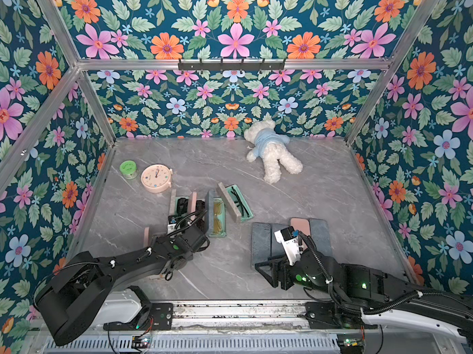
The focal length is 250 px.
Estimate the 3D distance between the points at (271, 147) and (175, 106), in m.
0.460
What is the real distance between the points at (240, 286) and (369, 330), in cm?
38.9
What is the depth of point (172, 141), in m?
1.228
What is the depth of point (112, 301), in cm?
54.2
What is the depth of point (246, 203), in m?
0.983
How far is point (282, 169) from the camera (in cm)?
109.1
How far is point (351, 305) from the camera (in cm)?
52.7
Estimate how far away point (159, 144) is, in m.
1.204
